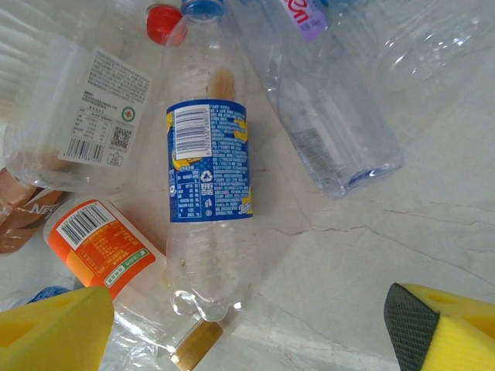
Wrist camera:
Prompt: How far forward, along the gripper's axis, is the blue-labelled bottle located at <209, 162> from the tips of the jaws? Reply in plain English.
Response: About 0.107 meters.

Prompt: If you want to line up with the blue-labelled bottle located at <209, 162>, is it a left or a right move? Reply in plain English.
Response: Left, that's it.

